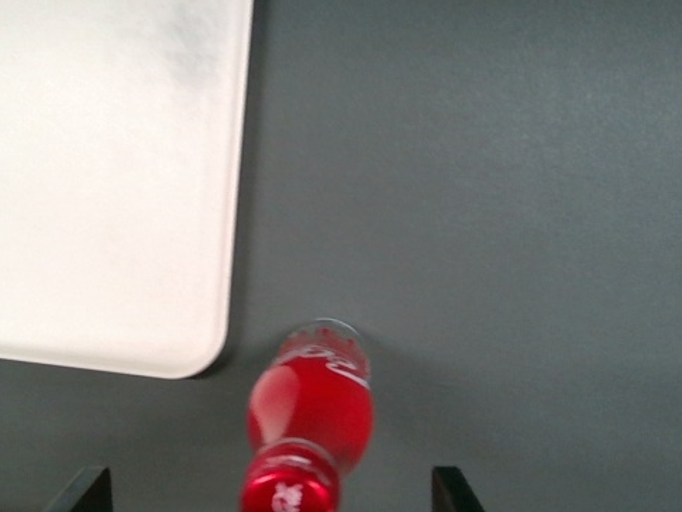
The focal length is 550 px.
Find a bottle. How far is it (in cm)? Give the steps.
Position in the image: (310, 418)
Edges: (249, 433), (367, 443)
Size in pixels = sqrt((367 - 249)**2 + (443 - 433)**2) = 118 px
Actual size ~ 4.5 cm
Depth = focal length * actual size / size in pixels = 550 * 4.5 / 118 = 21.0 cm
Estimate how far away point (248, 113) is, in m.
0.316
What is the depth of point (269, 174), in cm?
31.8
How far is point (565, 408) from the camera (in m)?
0.316
